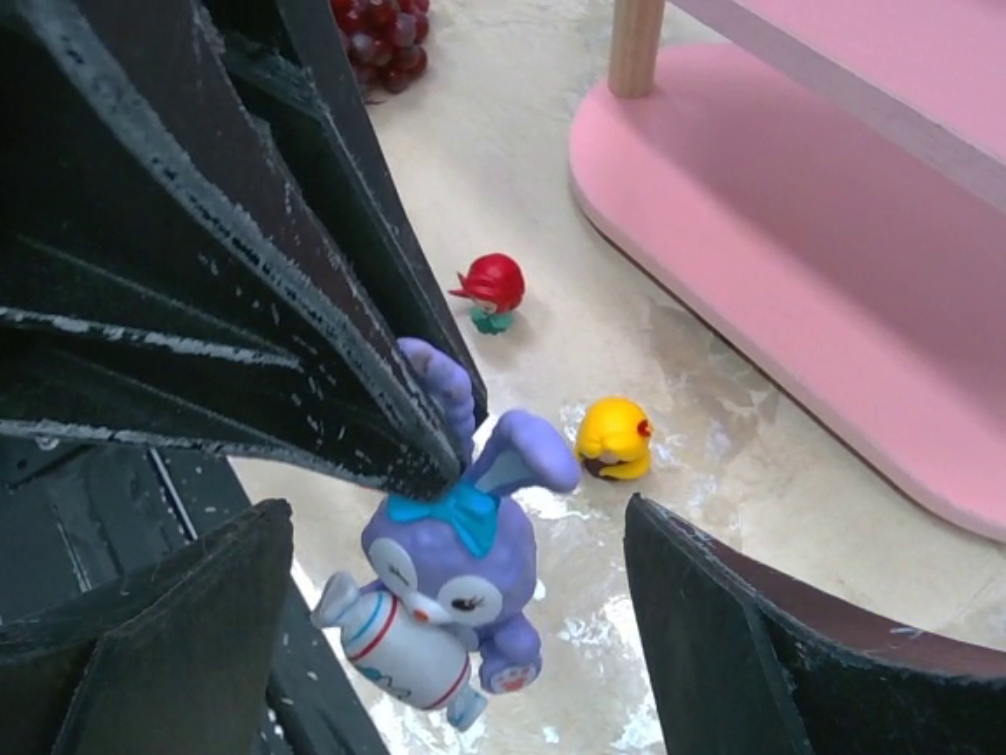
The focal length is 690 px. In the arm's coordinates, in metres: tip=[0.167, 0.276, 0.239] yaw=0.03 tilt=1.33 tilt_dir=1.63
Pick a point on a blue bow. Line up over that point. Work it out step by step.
Blue bow: pixel (465, 507)
Where the gripper would land: (454, 512)
Offset right in the image ≈ 0.006 m
Offset up in the image ≈ -0.009 m
Image right, in the arm's axes = (cos(yaw), sin(yaw)) = (cos(0.03), sin(0.03)) = (1.000, 0.030)
Image up, in the arm's axes = (-sin(yaw), cos(yaw)) = (-0.030, 1.000)
Move = offset right × image right + offset up × image up = 0.006 × (1.000, 0.030) + (-0.009) × (-0.030, 1.000) = (0.006, -0.009) m
Goal = tip + move = (0.167, 0.276) + (0.006, -0.009) = (0.173, 0.267) m
Length of the move = √(0.006² + (-0.009)²) = 0.011 m
Lined up before moving (within 0.02 m)? 0.011 < 0.02, so yes
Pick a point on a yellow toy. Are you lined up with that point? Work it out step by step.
Yellow toy: pixel (615, 429)
Where the gripper would land: (454, 512)
Offset right in the image ≈ 0.057 m
Offset up in the image ≈ 0.098 m
Image right, in the arm's axes = (cos(yaw), sin(yaw)) = (cos(0.03), sin(0.03)) = (1.000, 0.030)
Image up, in the arm's axes = (-sin(yaw), cos(yaw)) = (-0.030, 1.000)
Move = offset right × image right + offset up × image up = 0.057 × (1.000, 0.030) + 0.098 × (-0.030, 1.000) = (0.054, 0.100) m
Goal = tip + move = (0.167, 0.276) + (0.054, 0.100) = (0.221, 0.376) m
Length of the move = √(0.054² + 0.100²) = 0.114 m
Lined up (within 0.02 m)? 0.114 ≥ 0.02, so no
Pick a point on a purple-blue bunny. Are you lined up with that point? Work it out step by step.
Purple-blue bunny: pixel (456, 554)
Where the gripper would land: (454, 512)
Offset right in the image ≈ 0.004 m
Offset up in the image ≈ -0.015 m
Image right, in the arm's axes = (cos(yaw), sin(yaw)) = (cos(0.03), sin(0.03)) = (1.000, 0.030)
Image up, in the arm's axes = (-sin(yaw), cos(yaw)) = (-0.030, 1.000)
Move = offset right × image right + offset up × image up = 0.004 × (1.000, 0.030) + (-0.015) × (-0.030, 1.000) = (0.004, -0.015) m
Goal = tip + move = (0.167, 0.276) + (0.004, -0.015) = (0.171, 0.261) m
Length of the move = √(0.004² + (-0.015)²) = 0.016 m
Lined up (within 0.02 m)? 0.016 < 0.02, so yes
